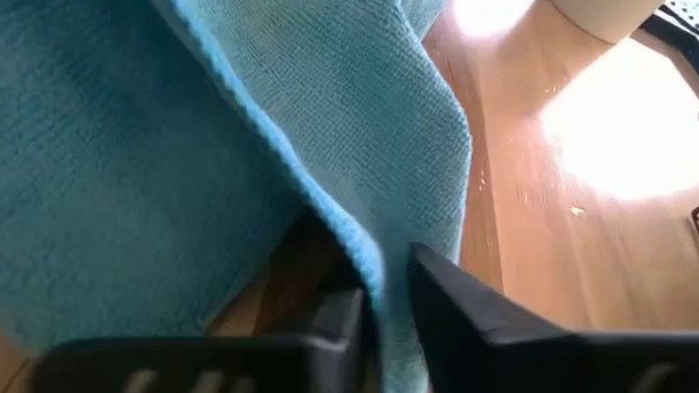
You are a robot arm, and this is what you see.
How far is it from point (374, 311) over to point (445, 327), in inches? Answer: Estimated: 0.9 in.
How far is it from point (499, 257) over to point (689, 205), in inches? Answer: Estimated: 7.6 in.
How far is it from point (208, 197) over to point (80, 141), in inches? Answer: Estimated: 1.4 in.
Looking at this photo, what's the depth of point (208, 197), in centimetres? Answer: Maybe 11.5 cm.
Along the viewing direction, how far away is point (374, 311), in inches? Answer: Roughly 3.6 in.
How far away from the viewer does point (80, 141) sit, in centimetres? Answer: That's 10.3 cm.
